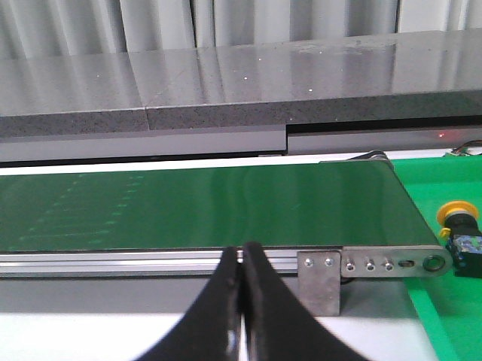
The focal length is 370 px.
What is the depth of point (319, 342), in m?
0.065
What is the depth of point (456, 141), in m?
0.586
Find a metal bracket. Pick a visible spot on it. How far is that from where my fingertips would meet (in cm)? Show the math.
Where the fingertips would meet: at (248, 273), depth ≈ 11.7 cm
Metal bracket: at (320, 266), depth ≈ 29.7 cm
Forward = object depth - fingertip depth = 29.7 - 11.7 = 18.0 cm
Right of the fingertips ≈ 6.2 cm
Down from the fingertips ≈ 4.4 cm
Straight-line distance = √(forward² + right² + down²) = √(18.0² + 6.2² + 4.4²) = 19.5 cm
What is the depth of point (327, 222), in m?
0.322
